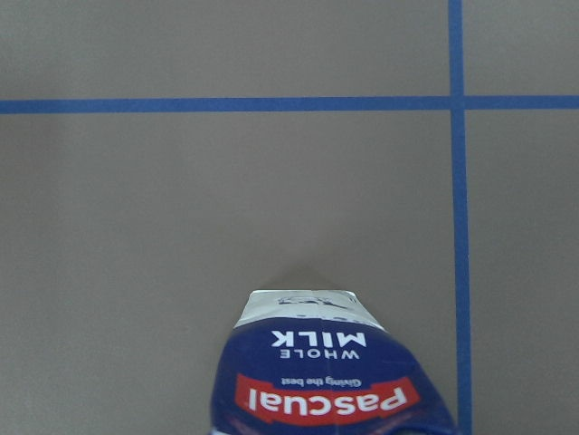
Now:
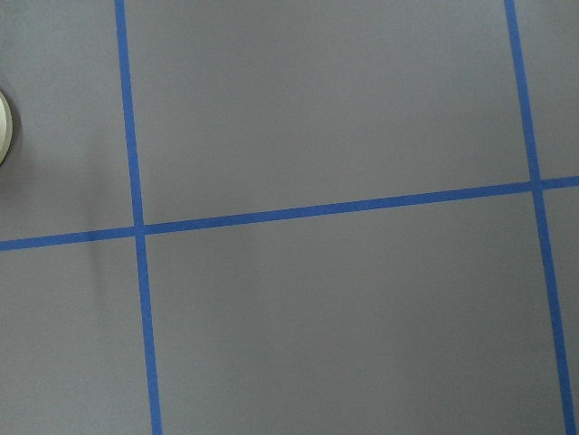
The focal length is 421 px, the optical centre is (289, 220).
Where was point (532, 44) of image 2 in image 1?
out of view
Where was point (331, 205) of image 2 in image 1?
[172, 100]
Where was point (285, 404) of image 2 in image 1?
[79, 368]
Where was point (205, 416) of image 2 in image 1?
out of view
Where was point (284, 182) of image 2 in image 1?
[110, 62]
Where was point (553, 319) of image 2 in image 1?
[458, 286]
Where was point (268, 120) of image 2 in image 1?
out of view
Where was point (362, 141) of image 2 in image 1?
[224, 17]
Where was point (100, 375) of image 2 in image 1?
out of view
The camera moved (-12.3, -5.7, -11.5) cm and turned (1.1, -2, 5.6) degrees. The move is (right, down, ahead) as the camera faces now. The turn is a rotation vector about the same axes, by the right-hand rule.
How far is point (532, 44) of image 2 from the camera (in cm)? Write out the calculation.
Match in image 1: out of view, so can't triangulate
Depth by eye ≈ 42.4 cm
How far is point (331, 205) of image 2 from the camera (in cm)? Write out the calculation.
Match in image 1: (172, 100)
Lens distortion: small
With the camera's turn undone = (172, 100) rotated by (-1.1, 2, -5.6) degrees = (178, 121)
Parallax in x = 178 - 331 = -153 px
Pixels from centre = 178 - 289 = -111 px
Depth = (focal length * move right - pixels from centre * move ahead) / parallax = (421 * (-12.3) - (-111) * (-11.5)) / (-153) = (-5178.3 - 1276.5) / (-153) = -6454.8 / (-153) = 42.2 cm
